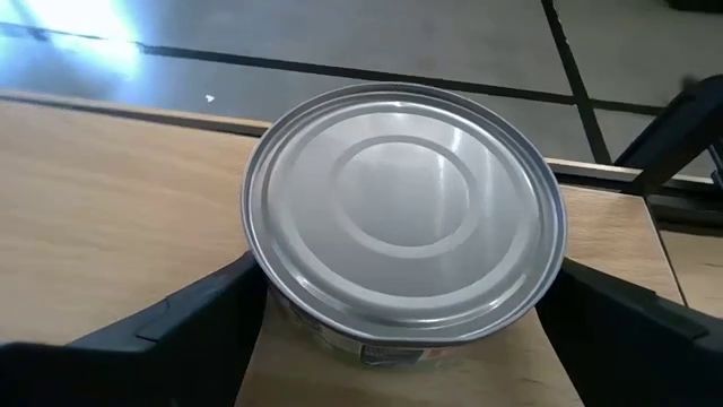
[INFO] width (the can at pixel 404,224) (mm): 80
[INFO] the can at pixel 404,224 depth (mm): 93
